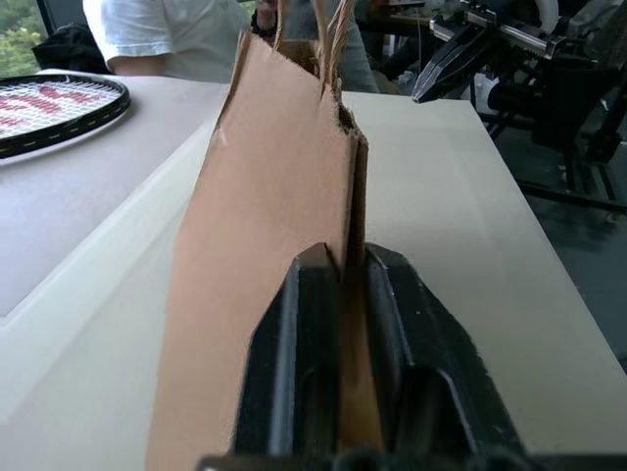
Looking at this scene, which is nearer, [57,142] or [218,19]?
[57,142]

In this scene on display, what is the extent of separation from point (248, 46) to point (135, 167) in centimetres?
24.6

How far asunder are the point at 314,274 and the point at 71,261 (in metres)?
0.266

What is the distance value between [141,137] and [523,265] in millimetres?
421

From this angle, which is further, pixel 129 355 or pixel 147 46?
pixel 147 46

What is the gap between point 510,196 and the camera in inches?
13.88

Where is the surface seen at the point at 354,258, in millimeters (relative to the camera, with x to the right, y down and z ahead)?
(9, 5, 87)

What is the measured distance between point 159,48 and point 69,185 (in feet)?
1.758

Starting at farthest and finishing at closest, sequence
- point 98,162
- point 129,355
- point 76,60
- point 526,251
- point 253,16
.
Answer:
point 253,16, point 76,60, point 98,162, point 526,251, point 129,355

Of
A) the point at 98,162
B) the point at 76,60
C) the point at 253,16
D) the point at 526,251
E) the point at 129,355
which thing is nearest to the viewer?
the point at 129,355

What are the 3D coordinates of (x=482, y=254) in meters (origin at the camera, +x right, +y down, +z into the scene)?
(0.128, 0.012, 0.290)

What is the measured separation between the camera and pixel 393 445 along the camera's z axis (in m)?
0.068

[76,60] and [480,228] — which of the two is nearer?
[480,228]

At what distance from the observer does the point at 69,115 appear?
0.469m

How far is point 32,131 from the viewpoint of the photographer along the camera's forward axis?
1.316ft

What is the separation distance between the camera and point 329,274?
7.5 centimetres

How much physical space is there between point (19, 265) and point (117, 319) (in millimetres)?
102

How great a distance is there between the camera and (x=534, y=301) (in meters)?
0.252

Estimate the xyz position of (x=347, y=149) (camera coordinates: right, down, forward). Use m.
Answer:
(0.008, -0.020, 0.087)

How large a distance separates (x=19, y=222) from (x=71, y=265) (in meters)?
0.086

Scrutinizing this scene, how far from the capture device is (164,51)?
773mm

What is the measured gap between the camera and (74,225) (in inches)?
12.26

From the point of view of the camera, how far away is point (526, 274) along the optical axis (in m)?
0.272
